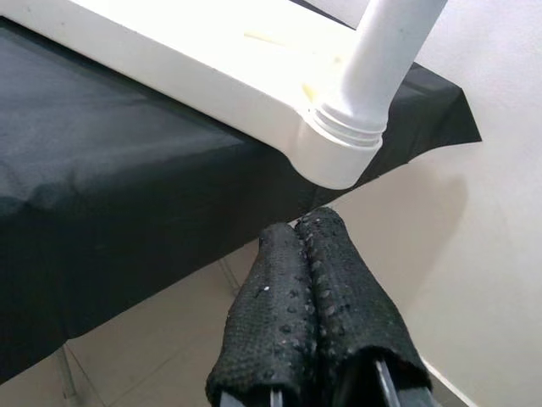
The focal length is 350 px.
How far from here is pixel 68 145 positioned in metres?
0.214

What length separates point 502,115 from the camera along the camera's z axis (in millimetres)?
606

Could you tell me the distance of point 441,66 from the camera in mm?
643

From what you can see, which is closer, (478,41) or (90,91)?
(90,91)

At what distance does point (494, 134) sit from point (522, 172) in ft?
0.275

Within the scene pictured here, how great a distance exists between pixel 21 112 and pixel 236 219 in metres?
0.163

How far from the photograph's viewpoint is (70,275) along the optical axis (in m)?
0.203

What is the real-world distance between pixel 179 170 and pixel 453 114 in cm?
51.3

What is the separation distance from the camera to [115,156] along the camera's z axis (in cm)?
21.9

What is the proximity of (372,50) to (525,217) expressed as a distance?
59.3 centimetres

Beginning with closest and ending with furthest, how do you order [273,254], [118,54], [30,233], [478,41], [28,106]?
[273,254] < [30,233] < [28,106] < [118,54] < [478,41]

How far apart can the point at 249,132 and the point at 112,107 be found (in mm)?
105

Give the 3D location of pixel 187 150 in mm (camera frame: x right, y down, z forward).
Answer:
(-60, -38, 247)

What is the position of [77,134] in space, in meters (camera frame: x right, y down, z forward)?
(-0.127, -0.045, 0.224)

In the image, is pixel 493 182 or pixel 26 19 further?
pixel 493 182

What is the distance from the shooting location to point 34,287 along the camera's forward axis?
7.55 inches

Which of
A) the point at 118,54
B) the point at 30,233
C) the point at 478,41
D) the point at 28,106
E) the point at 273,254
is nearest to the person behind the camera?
the point at 273,254

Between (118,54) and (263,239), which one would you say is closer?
(263,239)

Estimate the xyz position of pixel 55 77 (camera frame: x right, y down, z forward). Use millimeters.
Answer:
(-169, -98, 269)

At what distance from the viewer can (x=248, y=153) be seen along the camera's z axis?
0.884 ft

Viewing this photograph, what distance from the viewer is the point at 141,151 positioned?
23.1 cm

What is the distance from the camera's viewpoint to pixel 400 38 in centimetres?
21.0

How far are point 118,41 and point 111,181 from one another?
0.497 feet
